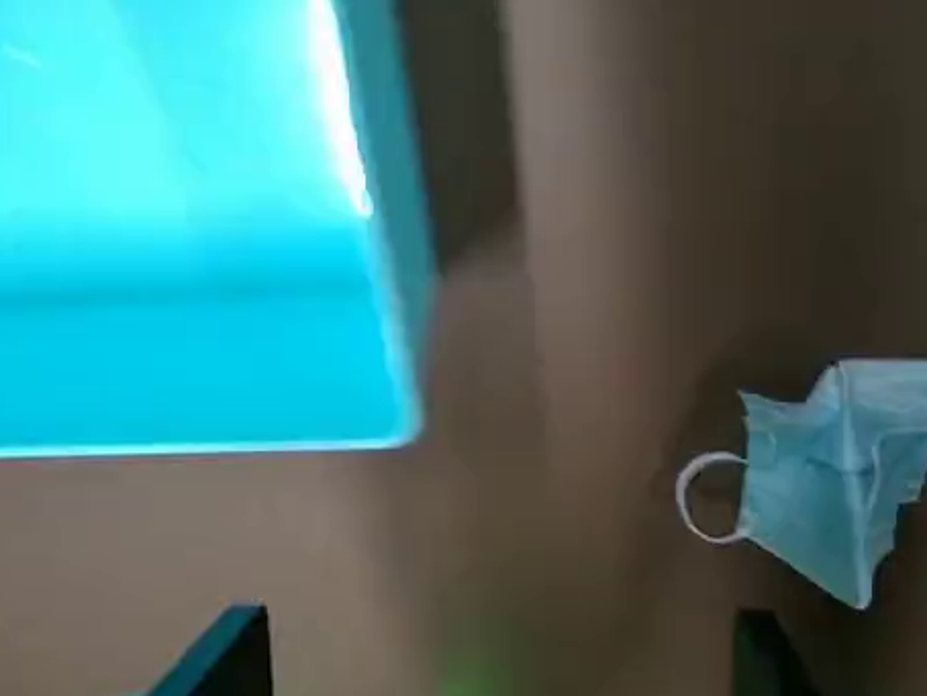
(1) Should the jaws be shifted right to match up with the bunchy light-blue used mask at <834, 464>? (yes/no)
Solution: yes
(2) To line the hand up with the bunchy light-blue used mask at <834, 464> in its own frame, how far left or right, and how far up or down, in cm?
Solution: 13.7 to the right, 2.2 down
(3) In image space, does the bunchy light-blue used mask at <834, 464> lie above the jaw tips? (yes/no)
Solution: yes
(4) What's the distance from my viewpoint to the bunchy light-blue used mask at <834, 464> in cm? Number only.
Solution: 36.6
